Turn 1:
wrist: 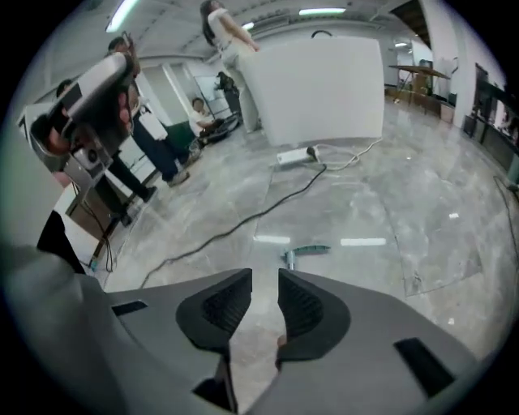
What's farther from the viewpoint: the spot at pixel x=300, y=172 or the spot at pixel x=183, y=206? The spot at pixel x=183, y=206 is more distant.
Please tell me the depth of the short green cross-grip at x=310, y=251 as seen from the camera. Its depth is about 29.6 cm.
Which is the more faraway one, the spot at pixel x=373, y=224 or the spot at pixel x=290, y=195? I think the spot at pixel x=290, y=195.
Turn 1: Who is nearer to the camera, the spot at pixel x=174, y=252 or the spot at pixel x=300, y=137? That would be the spot at pixel x=174, y=252.
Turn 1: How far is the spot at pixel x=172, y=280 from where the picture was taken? Roughly 33.8 cm from the viewpoint.
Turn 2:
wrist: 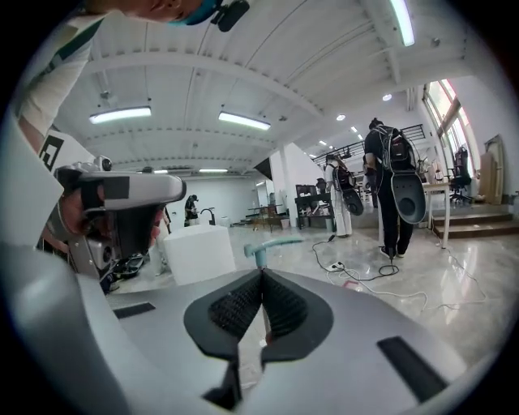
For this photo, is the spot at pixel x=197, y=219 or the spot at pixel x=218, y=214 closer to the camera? It's the spot at pixel x=197, y=219.
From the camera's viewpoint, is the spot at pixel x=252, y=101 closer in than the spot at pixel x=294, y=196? Yes
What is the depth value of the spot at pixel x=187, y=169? The spot at pixel x=187, y=169 sits about 471.7 cm away.
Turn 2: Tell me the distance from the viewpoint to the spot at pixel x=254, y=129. 317.8 cm or so.
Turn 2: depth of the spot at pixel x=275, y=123 300.9 cm.
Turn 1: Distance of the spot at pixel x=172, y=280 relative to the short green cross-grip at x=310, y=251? 46.3 cm
